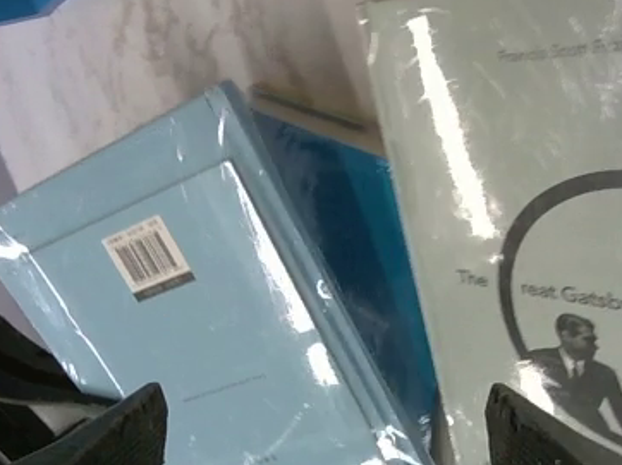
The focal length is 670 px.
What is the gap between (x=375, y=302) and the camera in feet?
1.06

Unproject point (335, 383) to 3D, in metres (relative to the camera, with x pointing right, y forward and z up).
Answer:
(0.011, 0.287, -0.066)

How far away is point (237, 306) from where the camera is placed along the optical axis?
0.28m

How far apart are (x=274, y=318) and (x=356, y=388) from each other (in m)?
0.05

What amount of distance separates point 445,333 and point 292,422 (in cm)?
8.8

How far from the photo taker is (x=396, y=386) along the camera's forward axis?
1.079 ft

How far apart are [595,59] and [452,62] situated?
4.5cm

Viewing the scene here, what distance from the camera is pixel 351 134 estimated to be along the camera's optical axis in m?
0.31

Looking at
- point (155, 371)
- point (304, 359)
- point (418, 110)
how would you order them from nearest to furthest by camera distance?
point (418, 110) < point (304, 359) < point (155, 371)

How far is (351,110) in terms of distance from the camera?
1.068 ft

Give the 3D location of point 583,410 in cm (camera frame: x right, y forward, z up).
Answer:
(9.6, 22.8, -6.3)

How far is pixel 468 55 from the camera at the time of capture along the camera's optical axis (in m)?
0.21

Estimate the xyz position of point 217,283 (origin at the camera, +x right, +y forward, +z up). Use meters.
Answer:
(-0.039, 0.283, -0.022)

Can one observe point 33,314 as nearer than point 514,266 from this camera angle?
No

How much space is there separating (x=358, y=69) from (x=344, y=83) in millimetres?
12

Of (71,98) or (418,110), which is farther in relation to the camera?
(71,98)

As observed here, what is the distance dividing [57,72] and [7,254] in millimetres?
293

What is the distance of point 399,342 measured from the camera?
322 millimetres

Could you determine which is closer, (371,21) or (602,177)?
(602,177)

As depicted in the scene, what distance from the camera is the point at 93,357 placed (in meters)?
0.32

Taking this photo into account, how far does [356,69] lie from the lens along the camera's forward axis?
0.31m

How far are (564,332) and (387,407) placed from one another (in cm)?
9.3

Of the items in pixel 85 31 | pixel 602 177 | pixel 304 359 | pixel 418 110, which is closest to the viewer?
pixel 602 177
